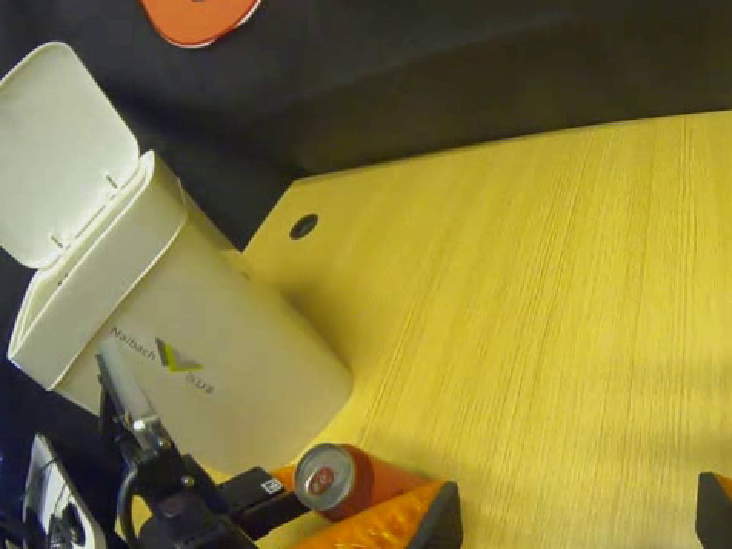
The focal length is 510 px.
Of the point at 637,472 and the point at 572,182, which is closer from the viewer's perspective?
the point at 637,472

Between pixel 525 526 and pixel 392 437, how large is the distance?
149 mm

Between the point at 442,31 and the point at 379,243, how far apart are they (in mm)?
294

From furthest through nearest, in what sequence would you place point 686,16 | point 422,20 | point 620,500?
point 422,20, point 686,16, point 620,500

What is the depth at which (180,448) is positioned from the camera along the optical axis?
1.288 feet

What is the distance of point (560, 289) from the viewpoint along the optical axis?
0.408m

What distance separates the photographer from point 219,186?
3.061ft

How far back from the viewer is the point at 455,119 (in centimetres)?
60.2

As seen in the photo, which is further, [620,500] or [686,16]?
[686,16]

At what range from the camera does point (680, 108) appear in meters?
0.449

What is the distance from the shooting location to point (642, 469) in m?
0.267

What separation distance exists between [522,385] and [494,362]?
0.124ft

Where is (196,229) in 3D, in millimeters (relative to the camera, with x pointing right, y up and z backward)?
(-130, 35, -351)

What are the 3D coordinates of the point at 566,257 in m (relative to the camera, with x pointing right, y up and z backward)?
(0.185, 0.018, -0.428)

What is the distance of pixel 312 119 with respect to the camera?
0.691 metres

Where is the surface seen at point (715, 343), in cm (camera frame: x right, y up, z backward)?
(24.9, -6.1, -28.8)

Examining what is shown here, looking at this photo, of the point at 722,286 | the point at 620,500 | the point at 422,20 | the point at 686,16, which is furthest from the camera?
the point at 422,20

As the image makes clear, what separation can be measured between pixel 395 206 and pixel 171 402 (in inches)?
16.05

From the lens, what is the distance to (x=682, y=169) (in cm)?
41.4

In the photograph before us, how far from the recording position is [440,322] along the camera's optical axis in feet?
1.532

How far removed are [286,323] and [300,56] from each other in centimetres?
40.5

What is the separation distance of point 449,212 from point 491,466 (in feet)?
1.122

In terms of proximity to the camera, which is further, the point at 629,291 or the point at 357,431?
the point at 357,431
